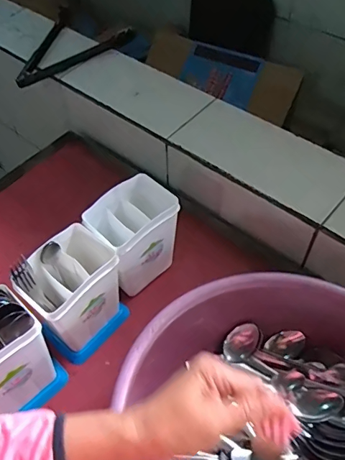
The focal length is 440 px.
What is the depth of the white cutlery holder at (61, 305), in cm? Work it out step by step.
Edges: (42, 244), (109, 337)
Actual size ≈ 16.5 cm
Size in pixels = √((109 - 42)² + (337 - 244)²) = 115 px
Distance from the camera = focal length × actual size / size in pixels = 440 × 16.5 / 115 = 63.1 cm
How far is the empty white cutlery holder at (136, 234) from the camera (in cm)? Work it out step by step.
Edges: (115, 186), (165, 271)
Actual size ≈ 15.5 cm
Size in pixels = √((165 - 115)² + (271 - 186)²) = 99 px
Distance from the camera = focal length × actual size / size in pixels = 440 × 15.5 / 99 = 68.9 cm
